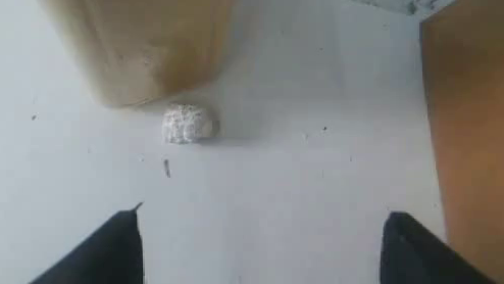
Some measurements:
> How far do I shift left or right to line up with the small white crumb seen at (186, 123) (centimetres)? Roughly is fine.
3 left
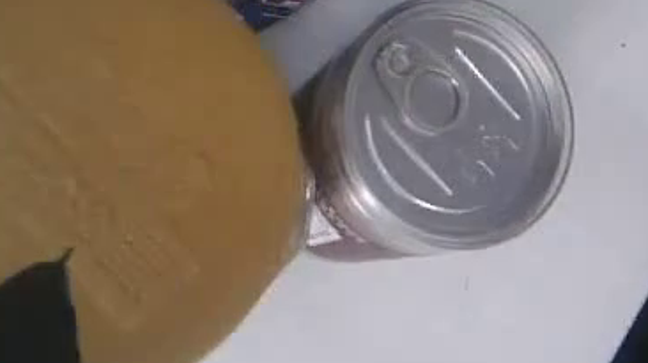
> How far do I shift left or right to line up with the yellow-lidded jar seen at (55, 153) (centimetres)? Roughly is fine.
6 left
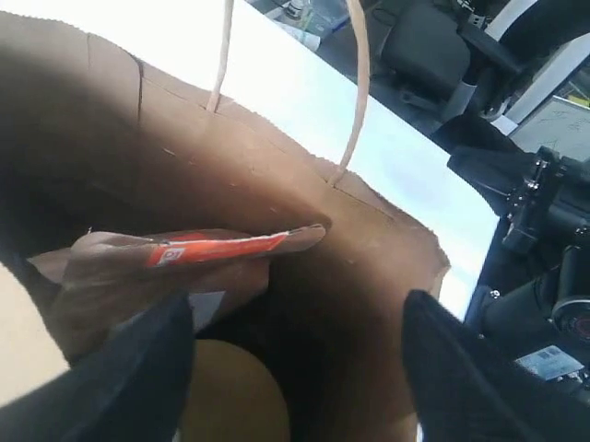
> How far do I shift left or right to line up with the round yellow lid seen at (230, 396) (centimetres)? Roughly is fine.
3 left
